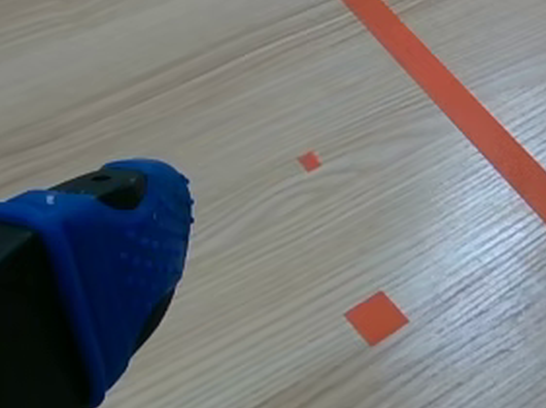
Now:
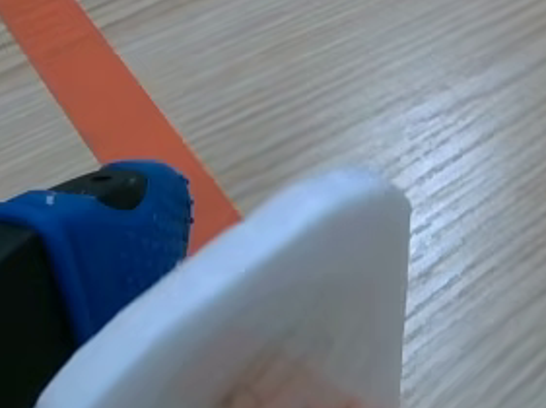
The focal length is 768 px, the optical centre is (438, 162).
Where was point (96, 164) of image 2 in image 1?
[405, 73]
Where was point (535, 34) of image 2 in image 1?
out of view
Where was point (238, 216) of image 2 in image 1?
[471, 96]
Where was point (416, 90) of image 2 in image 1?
out of view
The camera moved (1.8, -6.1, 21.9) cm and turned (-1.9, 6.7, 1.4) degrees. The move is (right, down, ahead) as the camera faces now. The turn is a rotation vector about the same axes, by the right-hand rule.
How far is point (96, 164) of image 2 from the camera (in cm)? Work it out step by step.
Same point in image 1: (405, 73)
Lens distortion: small
Corrected for the turn = (405, 73) rotated by (1.9, -6.7, -1.4) degrees = (311, 48)
Parallax in x = 311 − 96 = 215 px
Pixels from centre = 311 − 438 = -127 px
Depth = (focal length × move right − pixels from centre × move ahead) ÷ parallax = (768 × 1.8 − (-127) × 21.9) ÷ 215 = (1382.4 − (-2781.3)) ÷ 215 = 4163.7 ÷ 215 = 19.4 cm
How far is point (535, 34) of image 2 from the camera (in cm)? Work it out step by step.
Same point in image 1: out of view, so can't triangulate
Estimated depth ≈ 23.5 cm
